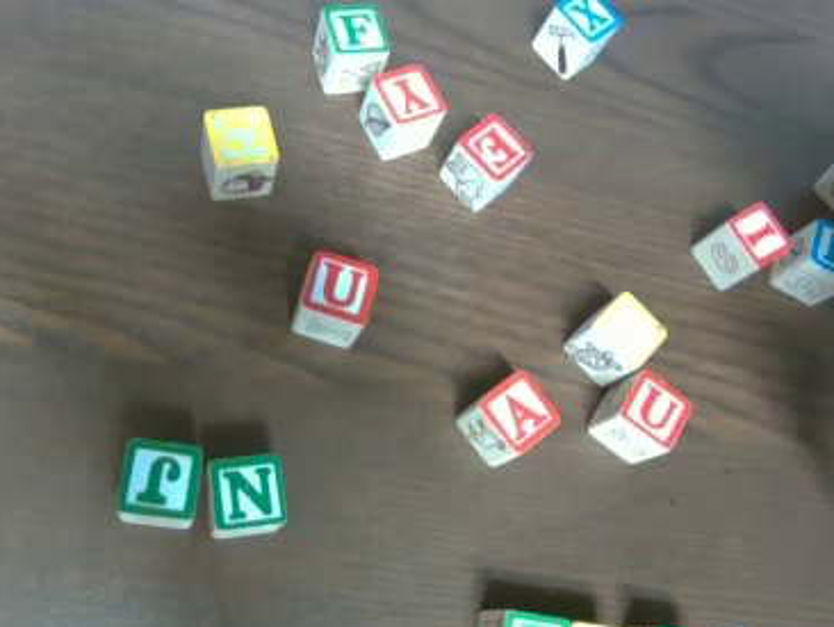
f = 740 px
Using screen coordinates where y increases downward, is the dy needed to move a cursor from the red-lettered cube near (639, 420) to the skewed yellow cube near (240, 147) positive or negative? Negative.
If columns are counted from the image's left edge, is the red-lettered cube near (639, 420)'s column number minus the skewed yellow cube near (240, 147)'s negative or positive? Positive.
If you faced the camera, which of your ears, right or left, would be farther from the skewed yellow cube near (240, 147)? Left.
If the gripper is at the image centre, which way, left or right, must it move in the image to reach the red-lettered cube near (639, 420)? Right.
